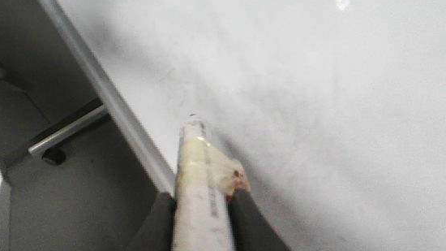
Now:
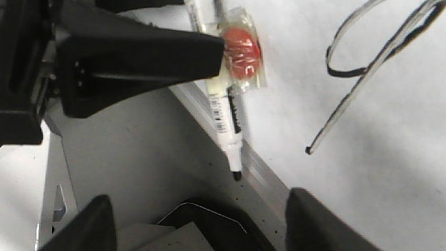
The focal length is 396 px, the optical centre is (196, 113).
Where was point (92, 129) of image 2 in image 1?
[38, 202]
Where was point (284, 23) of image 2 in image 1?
[233, 93]
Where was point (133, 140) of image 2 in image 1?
[79, 218]
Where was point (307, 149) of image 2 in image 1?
hidden
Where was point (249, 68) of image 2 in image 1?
hidden
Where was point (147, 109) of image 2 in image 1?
[99, 187]
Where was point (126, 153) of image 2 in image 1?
[68, 232]
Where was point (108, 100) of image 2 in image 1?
moved
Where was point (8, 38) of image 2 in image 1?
moved
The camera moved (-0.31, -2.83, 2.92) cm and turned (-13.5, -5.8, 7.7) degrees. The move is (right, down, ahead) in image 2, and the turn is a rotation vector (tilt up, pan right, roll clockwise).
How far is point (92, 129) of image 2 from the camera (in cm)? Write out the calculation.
In image 1: (38, 202)
Lens distortion: small
Corrected for the turn = (38, 202) rotated by (13.5, 5.8, -7.7) degrees = (93, 123)
Parallax in y = 123 - 129 = -6 px, too small to triangulate
Depth ~ 140.5 cm
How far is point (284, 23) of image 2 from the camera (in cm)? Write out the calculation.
In image 1: (233, 93)
Lens distortion: small
Corrected for the turn = (233, 93) rotated by (13.5, 5.8, -7.7) degrees = (267, -12)
Parallax in y = -12 - 23 = -35 px
Pixels from centre = -12 - 113 = -125 px
Depth = (focal length * move down - pixels from centre * move ahead) / parallax = (396 * (-2.83) - (-125) * 2.92) / (-35) = (-1120.68 - (-365)) / (-35) = -755.68 / (-35) = 21.6 cm
